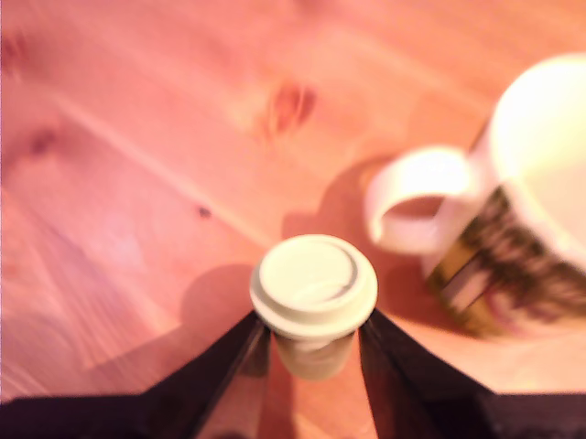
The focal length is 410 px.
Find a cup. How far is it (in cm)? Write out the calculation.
Location: (314, 288)
Opposite edges: (271, 328), (374, 273)
Apparent span = sqrt((374 - 271)^2 + (328 - 273)^2) = 117 px
Actual span ≈ 3.2 cm
Depth = focal length * actual span / apparent span = 410 * 3.2 / 117 = 11.2 cm
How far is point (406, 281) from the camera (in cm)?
18.3
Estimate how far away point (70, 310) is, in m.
0.167
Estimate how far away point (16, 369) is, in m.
0.155
